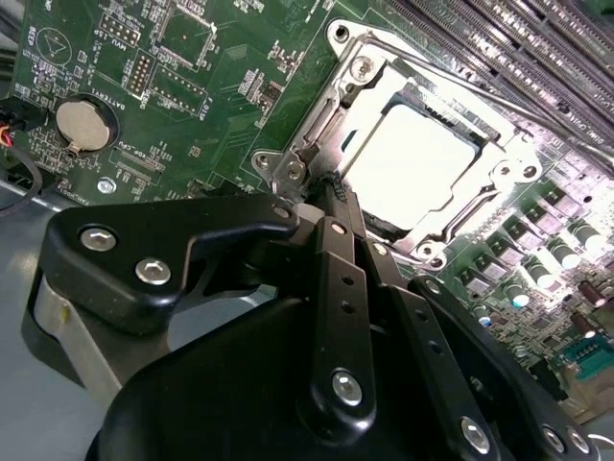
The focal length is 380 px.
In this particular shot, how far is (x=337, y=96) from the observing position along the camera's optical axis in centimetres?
13.7

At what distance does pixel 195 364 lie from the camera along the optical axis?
0.212 feet

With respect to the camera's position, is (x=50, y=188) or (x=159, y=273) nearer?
(x=159, y=273)

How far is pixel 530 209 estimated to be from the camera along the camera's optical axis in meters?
0.17

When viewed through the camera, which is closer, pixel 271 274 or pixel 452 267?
pixel 271 274

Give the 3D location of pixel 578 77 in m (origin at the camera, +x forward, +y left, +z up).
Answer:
(0.134, -0.098, 0.054)

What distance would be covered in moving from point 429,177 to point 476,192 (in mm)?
22

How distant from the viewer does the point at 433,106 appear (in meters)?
0.14

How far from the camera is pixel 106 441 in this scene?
0.169 ft

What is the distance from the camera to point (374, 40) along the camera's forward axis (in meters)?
0.13

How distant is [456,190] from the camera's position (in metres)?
0.15

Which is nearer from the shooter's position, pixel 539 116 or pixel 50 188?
pixel 539 116

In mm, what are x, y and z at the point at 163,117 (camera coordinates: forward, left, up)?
(149, 56, 43)

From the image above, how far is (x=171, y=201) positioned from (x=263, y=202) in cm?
2.9

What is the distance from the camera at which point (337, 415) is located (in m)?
0.06

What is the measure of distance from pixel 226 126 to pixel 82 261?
0.309 feet

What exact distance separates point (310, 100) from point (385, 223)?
0.201 feet

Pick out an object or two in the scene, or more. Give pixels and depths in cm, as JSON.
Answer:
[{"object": "cpu", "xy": [414, 161], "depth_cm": 14.6}]
